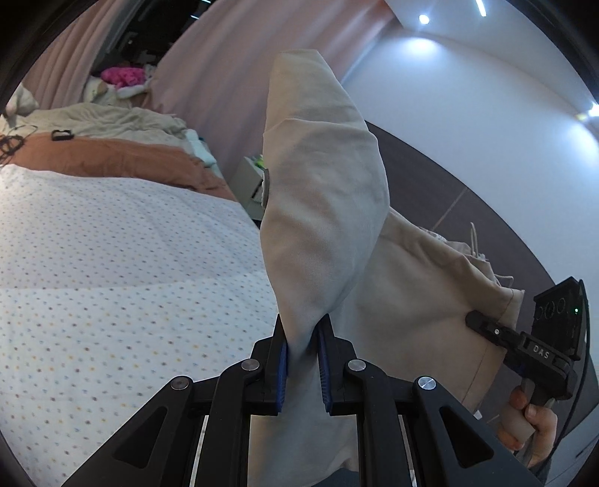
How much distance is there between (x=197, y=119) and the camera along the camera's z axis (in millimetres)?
1271

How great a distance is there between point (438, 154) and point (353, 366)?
61.89 inches

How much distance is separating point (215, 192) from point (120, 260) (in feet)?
1.932

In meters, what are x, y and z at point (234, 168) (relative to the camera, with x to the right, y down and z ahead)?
(-0.527, -0.741, 1.696)

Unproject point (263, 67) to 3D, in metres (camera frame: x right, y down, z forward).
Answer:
(-0.261, -1.348, 1.179)

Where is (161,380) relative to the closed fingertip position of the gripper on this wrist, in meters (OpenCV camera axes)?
(-0.237, 0.168, 0.172)

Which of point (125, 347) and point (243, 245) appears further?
point (243, 245)

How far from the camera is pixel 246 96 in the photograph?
4.267 feet

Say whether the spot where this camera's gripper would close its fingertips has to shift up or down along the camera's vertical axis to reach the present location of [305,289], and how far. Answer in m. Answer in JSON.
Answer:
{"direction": "up", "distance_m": 0.022}

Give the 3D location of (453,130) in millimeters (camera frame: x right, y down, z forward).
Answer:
(1010, -862, 1098)

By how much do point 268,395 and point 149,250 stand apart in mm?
569

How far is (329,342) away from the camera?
9.2cm

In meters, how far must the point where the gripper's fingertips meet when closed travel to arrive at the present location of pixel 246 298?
0.479

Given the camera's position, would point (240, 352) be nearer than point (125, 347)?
No

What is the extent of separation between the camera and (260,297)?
0.619 meters

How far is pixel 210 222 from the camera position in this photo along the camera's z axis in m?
0.728

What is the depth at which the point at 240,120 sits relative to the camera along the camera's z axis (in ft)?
4.674

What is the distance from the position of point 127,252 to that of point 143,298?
142mm

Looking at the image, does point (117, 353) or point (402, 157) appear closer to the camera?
point (117, 353)

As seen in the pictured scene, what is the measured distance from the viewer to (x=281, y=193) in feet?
0.375

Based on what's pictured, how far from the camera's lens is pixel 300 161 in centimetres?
11.6

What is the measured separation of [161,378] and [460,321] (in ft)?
1.424

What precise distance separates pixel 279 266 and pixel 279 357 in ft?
0.139

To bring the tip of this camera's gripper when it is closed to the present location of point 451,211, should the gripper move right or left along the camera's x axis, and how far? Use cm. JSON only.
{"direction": "right", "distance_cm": 88.1}

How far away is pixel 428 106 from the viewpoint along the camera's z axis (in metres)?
1.192

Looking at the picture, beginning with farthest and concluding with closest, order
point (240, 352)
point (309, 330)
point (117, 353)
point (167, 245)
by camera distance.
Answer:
point (167, 245), point (240, 352), point (117, 353), point (309, 330)

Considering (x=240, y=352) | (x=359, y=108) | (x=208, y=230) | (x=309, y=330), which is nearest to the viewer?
(x=309, y=330)
